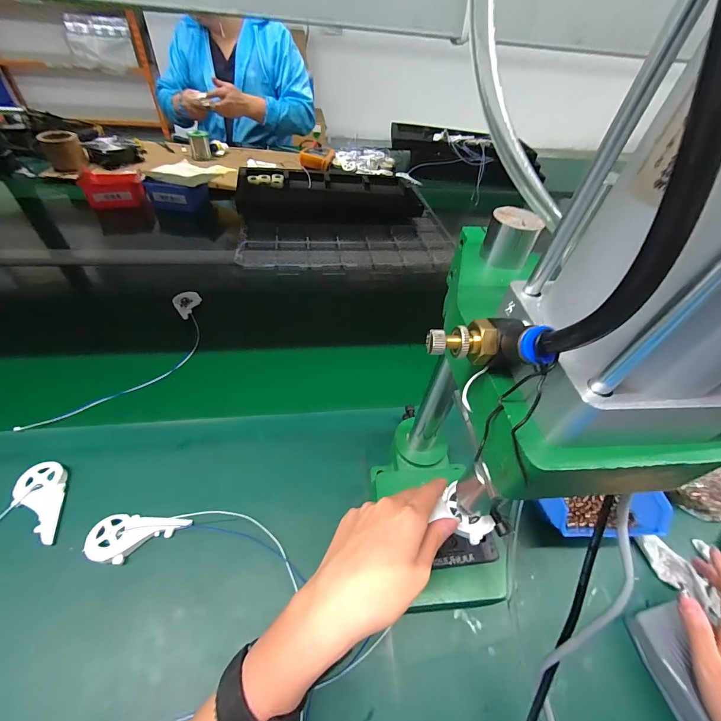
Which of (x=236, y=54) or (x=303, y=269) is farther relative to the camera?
(x=236, y=54)

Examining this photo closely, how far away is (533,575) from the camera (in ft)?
1.200

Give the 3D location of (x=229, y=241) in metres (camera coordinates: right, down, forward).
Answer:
(-0.374, -0.340, 0.952)

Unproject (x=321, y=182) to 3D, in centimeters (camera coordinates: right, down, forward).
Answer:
(-11.1, -51.0, 95.5)

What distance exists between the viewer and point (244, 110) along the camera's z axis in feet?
3.768

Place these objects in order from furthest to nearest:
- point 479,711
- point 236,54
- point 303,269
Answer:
point 236,54
point 303,269
point 479,711

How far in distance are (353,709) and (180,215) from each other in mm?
991

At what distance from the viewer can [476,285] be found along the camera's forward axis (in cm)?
19.9

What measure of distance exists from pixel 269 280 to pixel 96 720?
627 millimetres

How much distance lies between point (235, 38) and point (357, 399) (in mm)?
1350

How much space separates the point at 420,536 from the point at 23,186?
4.371 ft

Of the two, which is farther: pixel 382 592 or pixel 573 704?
pixel 573 704

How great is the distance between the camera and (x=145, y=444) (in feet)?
1.389

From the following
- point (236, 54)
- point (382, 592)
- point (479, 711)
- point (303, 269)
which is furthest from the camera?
point (236, 54)

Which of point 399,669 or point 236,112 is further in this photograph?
point 236,112

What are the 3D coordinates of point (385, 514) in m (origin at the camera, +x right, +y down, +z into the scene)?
(0.018, 0.110, 0.238)

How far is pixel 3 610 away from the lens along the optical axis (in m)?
0.302

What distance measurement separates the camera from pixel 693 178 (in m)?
0.071

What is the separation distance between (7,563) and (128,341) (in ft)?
3.953

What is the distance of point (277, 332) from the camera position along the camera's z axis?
698 mm

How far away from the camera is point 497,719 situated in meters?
0.291

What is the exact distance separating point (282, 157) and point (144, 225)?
0.496 metres

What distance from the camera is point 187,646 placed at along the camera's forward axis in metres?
0.308
